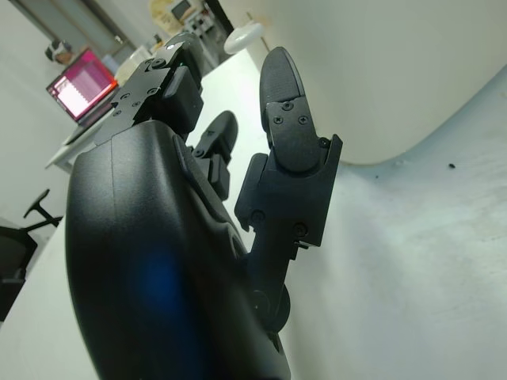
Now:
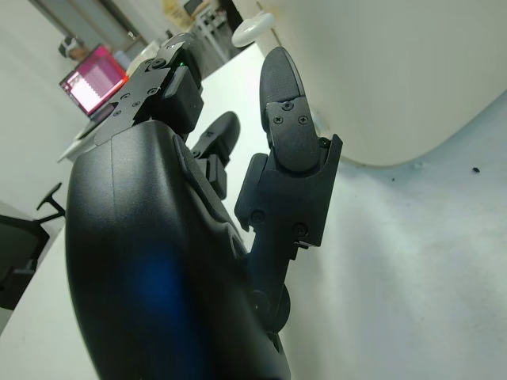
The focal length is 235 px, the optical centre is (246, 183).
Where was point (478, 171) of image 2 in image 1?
[453, 167]
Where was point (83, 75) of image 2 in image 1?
[70, 80]
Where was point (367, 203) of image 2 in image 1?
[354, 200]
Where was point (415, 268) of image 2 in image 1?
[398, 258]
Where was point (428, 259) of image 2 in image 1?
[410, 249]
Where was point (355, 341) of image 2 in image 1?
[345, 328]
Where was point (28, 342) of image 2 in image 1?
[22, 350]
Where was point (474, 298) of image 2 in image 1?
[452, 283]
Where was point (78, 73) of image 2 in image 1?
[65, 77]
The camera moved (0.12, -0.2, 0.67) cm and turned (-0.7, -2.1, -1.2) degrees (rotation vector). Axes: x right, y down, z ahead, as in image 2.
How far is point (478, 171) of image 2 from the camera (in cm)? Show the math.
Same point in image 1: (453, 167)
Lens distortion: small
With the camera's turn undone = (453, 167) rotated by (0.7, 2.1, 1.2) degrees = (469, 168)
Disparity in x = 469 - 478 = -9 px, too small to triangulate
Depth ~ 12.4 cm
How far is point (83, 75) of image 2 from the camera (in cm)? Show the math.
Same point in image 1: (70, 80)
Lens distortion: small
With the camera's turn undone = (70, 80) rotated by (0.7, 2.1, 1.2) degrees = (84, 76)
Disparity in x = 84 - 83 = 1 px, too small to triangulate
Depth ~ 86.4 cm
